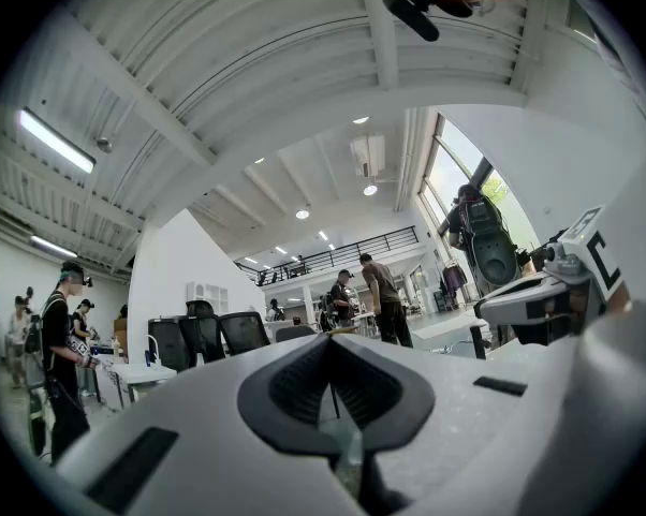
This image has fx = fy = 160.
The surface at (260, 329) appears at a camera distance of 48.6 inches.
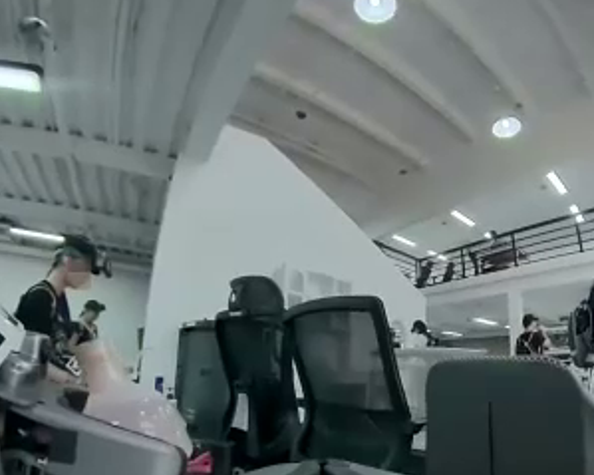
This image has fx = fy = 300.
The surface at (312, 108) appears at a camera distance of 228.9 inches.
